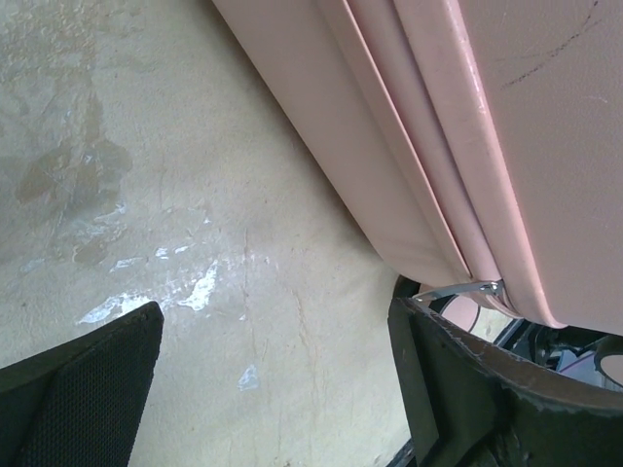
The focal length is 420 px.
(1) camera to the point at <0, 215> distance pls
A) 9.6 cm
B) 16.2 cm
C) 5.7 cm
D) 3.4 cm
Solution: B) 16.2 cm
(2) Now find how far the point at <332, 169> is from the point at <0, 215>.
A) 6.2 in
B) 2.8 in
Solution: A) 6.2 in
